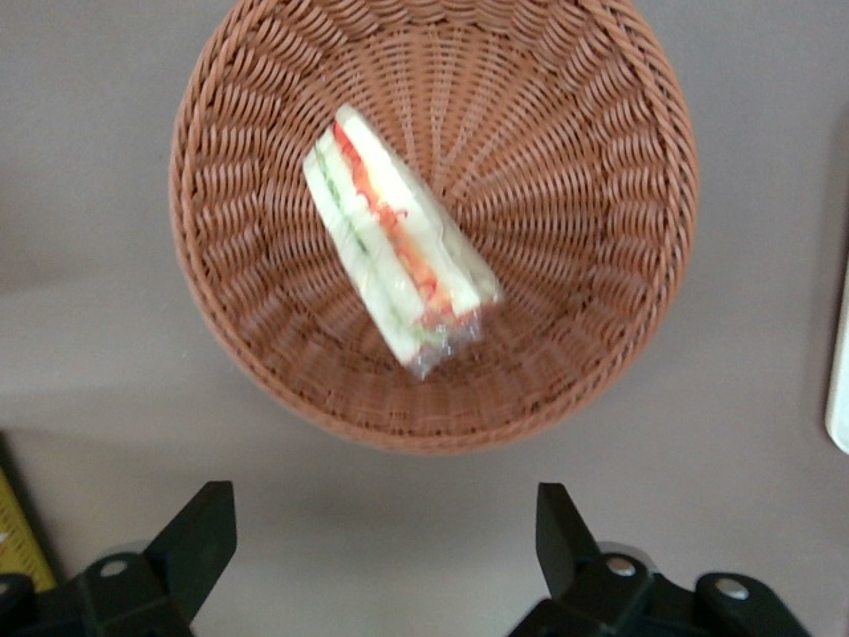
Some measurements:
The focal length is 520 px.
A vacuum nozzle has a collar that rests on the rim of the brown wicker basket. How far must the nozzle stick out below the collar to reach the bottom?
4 centimeters
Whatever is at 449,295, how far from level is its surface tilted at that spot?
28 deg
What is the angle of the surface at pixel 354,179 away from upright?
45 deg
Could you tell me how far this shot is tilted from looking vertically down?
20 deg
